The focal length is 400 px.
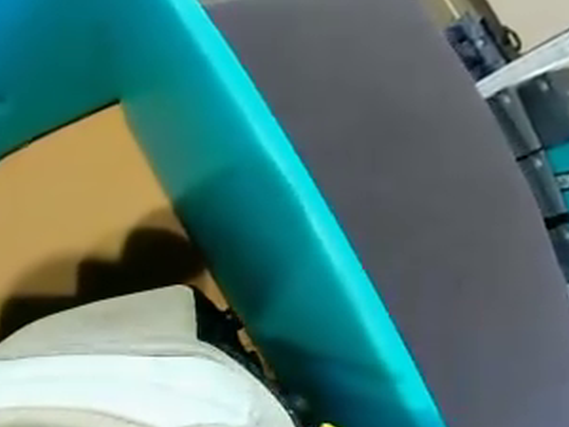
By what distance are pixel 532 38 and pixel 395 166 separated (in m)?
1.86

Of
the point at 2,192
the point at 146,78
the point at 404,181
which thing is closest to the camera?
the point at 146,78

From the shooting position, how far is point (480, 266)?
0.31m

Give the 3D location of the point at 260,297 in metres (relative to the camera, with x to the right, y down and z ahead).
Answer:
(-0.010, 0.036, 0.172)

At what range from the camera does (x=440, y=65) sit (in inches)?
13.93

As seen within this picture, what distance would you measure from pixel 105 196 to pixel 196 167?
0.09 metres

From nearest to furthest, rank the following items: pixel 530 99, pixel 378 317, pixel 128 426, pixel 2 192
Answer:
1. pixel 128 426
2. pixel 378 317
3. pixel 2 192
4. pixel 530 99

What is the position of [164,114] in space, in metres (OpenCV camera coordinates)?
(-0.051, -0.043, 0.162)

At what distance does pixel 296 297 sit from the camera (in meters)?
0.14

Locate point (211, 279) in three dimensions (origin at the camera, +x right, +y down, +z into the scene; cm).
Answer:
(-4.3, 3.8, 22.7)

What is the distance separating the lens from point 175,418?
2.45 inches

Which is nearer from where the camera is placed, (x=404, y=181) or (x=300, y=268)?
(x=300, y=268)

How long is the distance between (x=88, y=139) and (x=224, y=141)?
137 millimetres

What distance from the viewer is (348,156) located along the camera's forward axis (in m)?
0.29

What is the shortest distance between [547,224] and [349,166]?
3.782 feet

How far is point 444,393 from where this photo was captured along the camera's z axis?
27.1cm

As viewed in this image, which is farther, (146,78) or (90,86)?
(90,86)

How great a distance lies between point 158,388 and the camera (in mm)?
67

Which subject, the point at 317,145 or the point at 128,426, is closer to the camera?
the point at 128,426

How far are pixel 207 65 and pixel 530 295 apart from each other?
0.36 meters

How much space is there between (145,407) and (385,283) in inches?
9.24

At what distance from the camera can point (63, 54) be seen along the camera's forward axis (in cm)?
16.3

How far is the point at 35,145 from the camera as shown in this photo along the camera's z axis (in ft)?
0.67
